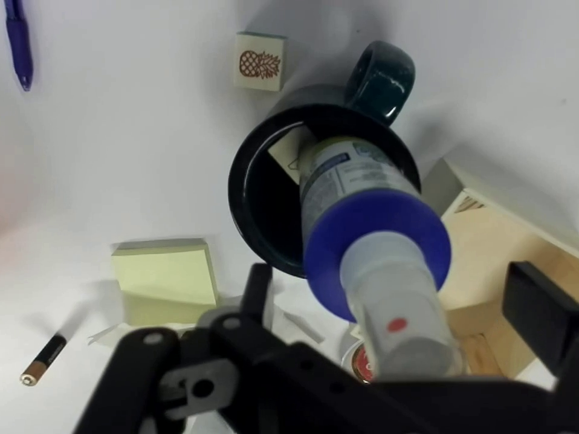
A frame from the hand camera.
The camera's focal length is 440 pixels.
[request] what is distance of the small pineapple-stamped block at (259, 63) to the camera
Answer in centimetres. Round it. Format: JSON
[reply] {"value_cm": 27}
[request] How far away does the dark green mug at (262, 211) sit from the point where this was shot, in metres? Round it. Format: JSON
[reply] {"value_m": 0.26}
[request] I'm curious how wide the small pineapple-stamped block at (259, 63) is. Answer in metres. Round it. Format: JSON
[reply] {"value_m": 0.03}
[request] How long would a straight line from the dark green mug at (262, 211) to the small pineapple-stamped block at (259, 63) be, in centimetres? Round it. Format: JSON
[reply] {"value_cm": 9}
